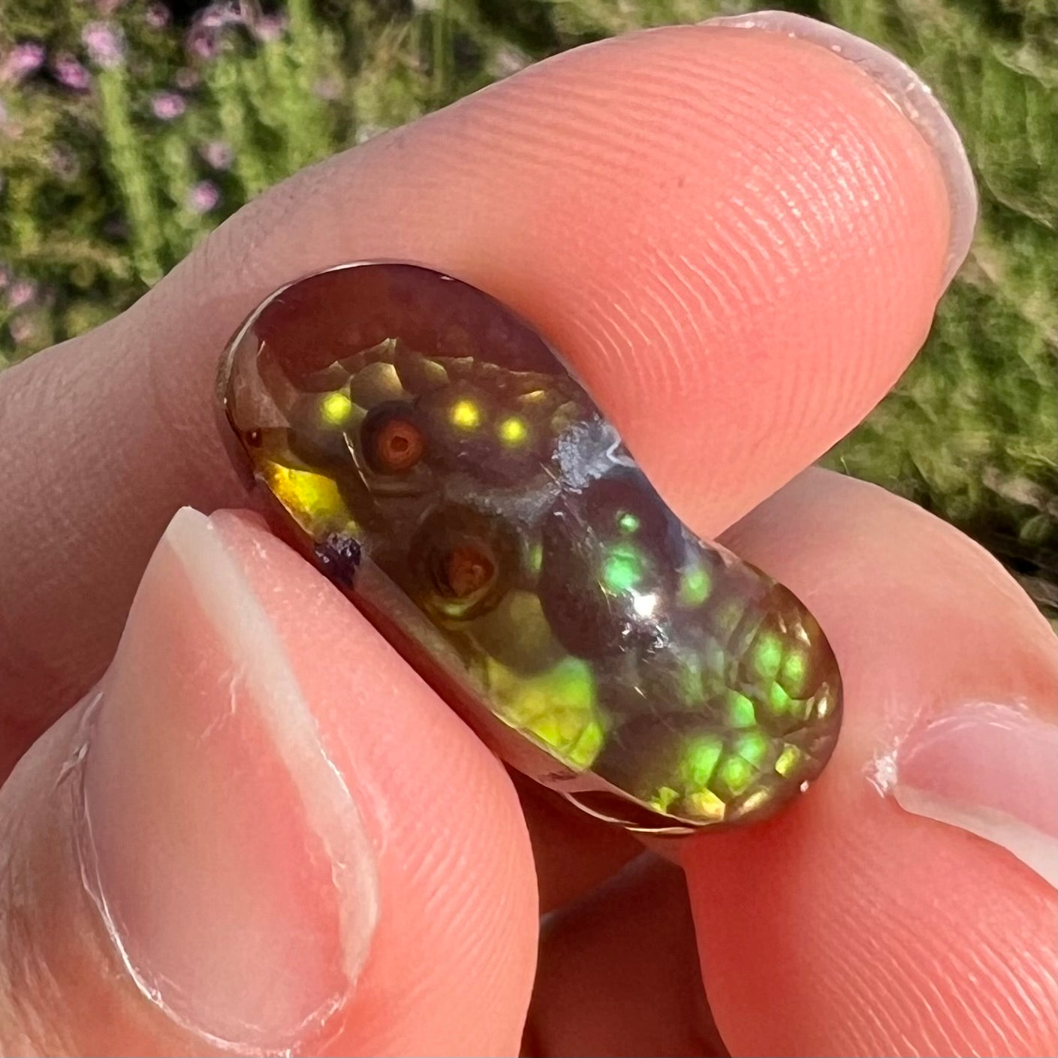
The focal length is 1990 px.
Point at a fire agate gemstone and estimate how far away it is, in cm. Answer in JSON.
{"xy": [525, 551], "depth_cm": 6.0}
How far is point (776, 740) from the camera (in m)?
0.063
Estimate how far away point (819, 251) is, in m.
0.070
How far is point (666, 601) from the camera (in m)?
0.061
